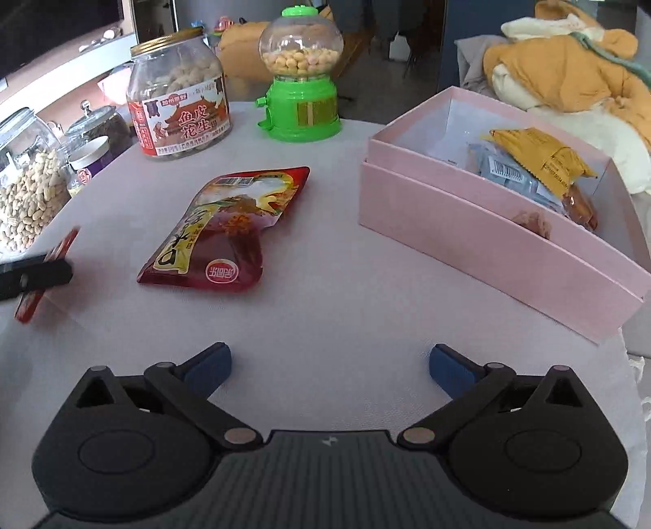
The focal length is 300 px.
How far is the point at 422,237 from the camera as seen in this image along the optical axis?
18.6cm

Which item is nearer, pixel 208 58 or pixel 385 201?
pixel 385 201

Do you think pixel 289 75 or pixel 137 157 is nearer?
pixel 289 75

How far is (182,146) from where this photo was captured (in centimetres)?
28.1

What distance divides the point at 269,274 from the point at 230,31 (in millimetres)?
1573

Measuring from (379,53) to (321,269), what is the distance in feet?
12.650

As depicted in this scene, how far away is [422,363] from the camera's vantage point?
0.146m

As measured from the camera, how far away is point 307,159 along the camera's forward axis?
273mm

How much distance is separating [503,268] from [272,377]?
14.4cm

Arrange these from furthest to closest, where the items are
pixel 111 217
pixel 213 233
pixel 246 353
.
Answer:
pixel 111 217 > pixel 213 233 > pixel 246 353

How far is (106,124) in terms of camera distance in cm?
43.6

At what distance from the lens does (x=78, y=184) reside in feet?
1.302

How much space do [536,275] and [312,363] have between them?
13.7cm

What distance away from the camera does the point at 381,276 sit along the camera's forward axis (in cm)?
18.2

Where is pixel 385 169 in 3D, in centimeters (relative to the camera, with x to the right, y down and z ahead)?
(3.3, -6.2, 16.9)

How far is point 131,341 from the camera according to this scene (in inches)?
5.95

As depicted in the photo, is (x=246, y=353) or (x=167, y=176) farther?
(x=167, y=176)

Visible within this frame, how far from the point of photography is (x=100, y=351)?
14.5 centimetres

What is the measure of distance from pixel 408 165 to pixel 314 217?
83mm

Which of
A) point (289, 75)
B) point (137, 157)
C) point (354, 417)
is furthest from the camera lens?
point (137, 157)

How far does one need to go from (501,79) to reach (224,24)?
304.2 centimetres

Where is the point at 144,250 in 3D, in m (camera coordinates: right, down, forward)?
(-0.141, -0.018, 0.199)

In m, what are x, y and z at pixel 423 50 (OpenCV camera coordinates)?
(0.809, -1.939, 2.002)
